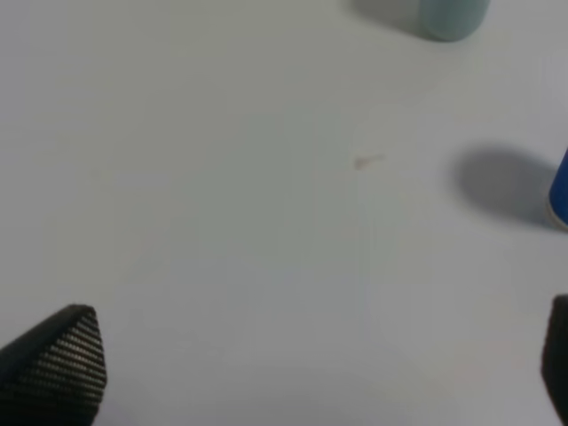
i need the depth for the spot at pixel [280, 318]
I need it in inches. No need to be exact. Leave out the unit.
14
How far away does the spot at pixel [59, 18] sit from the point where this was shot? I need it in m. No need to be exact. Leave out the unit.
0.57
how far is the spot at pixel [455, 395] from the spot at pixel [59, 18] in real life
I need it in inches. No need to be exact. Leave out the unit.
21
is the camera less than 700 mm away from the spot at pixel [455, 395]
Yes
